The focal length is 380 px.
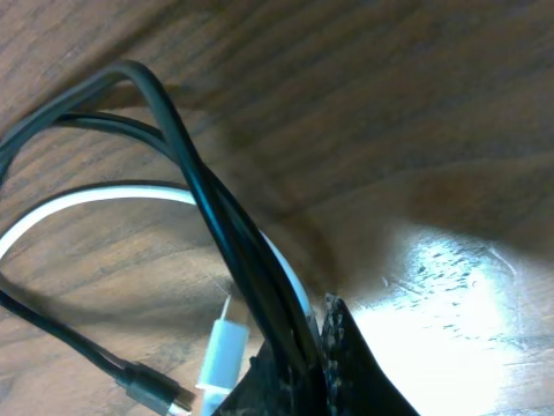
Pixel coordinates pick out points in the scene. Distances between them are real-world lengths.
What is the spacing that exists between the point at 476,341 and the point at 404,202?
43 mm

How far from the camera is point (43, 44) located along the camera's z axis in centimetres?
9.2

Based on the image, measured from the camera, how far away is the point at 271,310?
0.071 metres

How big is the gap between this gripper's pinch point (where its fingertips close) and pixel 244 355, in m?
0.028

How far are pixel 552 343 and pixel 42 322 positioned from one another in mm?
154

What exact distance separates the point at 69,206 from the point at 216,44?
0.064m

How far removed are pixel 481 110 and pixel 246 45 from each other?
50 mm

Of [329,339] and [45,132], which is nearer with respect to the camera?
[329,339]

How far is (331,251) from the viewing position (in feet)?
0.307

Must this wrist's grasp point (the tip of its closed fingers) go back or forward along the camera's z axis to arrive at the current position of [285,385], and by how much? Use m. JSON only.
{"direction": "back", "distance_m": 0.029}

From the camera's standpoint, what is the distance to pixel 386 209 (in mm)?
85

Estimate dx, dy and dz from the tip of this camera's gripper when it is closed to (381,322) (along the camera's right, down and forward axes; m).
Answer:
(0.021, -0.004, 0.004)

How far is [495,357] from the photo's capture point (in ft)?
0.308

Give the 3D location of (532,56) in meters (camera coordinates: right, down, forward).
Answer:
(0.048, -0.028, 0.066)

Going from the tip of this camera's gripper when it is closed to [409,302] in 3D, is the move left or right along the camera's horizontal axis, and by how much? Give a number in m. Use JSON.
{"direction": "right", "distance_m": 0.027}

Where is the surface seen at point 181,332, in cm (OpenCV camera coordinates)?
(-2.9, 3.9, 11.9)

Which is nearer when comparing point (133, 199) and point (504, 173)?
point (504, 173)

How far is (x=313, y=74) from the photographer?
7.8 cm

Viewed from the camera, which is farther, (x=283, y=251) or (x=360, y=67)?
(x=283, y=251)

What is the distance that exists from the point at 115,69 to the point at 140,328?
0.259ft

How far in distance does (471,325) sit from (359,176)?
49 millimetres

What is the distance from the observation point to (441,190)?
80 millimetres

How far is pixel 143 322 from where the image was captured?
0.400 ft

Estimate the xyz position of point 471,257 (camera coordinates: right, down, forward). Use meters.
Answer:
(0.046, 0.012, 0.085)

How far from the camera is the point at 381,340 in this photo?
101 millimetres
